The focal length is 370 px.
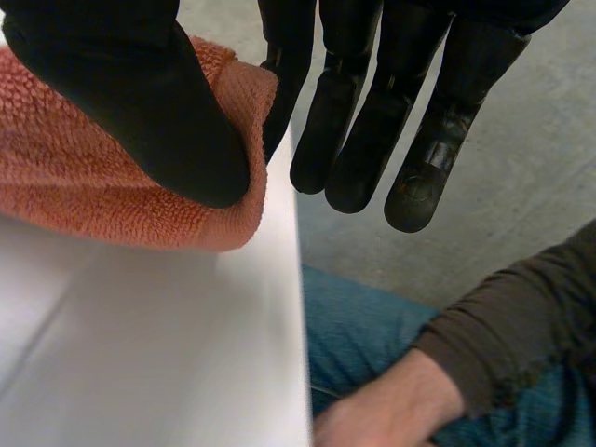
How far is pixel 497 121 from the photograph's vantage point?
25.70 inches

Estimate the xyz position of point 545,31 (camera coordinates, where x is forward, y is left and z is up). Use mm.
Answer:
(570, -393, 297)

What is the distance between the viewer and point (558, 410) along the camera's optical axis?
35.0 centimetres

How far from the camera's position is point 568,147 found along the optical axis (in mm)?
685

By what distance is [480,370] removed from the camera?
0.294 meters

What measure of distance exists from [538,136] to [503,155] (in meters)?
0.065

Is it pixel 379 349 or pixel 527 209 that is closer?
pixel 379 349

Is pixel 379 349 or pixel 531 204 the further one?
pixel 531 204

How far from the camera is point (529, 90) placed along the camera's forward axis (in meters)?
0.623

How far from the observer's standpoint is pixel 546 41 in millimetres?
579

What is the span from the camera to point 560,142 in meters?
0.678

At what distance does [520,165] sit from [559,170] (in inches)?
3.25

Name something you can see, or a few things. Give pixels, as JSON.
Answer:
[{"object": "orange towel", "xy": [74, 177]}, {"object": "table", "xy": [140, 355]}]

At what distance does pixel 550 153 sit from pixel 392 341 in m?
0.559

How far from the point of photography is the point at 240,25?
21.97 inches

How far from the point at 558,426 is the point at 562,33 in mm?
567

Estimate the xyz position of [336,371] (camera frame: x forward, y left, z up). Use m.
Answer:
(0.359, -0.041, -0.148)
